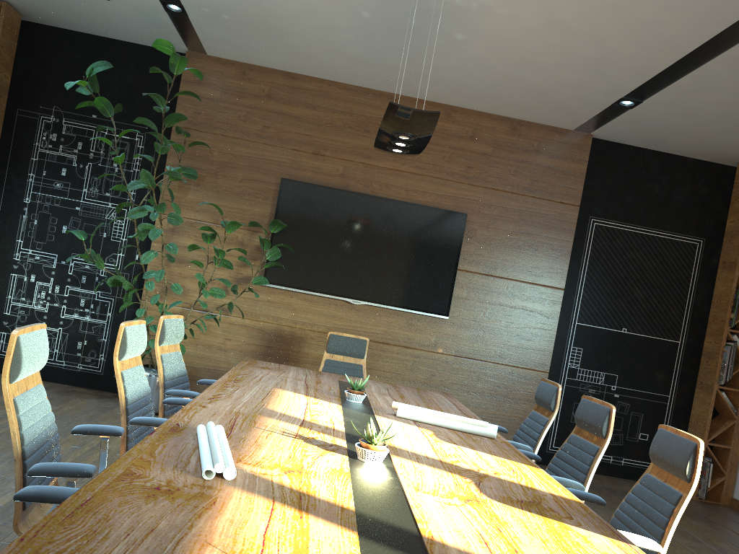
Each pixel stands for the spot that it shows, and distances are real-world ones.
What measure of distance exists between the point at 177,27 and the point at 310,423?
4623 millimetres

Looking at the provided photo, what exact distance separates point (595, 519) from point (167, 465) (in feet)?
5.20

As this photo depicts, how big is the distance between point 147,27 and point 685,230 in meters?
6.13

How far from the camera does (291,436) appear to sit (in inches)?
113

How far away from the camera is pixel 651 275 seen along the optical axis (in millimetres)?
7220

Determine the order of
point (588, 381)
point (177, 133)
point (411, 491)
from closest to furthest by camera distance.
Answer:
1. point (411, 491)
2. point (177, 133)
3. point (588, 381)

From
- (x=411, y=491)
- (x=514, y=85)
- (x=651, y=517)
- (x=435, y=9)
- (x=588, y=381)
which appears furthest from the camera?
(x=588, y=381)

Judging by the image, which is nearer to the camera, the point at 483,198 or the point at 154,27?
the point at 154,27

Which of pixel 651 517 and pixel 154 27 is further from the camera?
pixel 154 27

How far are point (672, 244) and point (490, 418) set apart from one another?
112 inches

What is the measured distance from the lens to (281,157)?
682 centimetres

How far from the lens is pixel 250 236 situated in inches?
268

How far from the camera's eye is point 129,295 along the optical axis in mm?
6231

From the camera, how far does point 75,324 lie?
6.81 metres

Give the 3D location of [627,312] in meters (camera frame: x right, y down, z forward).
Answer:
(2.91, 0.07, 7.21)

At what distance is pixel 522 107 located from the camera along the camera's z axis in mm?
6582

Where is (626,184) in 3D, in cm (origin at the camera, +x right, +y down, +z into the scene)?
(288, -137, 718)

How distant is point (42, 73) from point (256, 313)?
3380mm

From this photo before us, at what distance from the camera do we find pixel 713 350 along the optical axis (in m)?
6.91

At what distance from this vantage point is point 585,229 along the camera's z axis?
7157 mm

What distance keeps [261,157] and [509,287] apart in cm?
303

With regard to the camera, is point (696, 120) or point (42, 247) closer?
point (696, 120)

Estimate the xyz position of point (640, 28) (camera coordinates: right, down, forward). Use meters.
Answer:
(1.92, -1.98, 4.54)
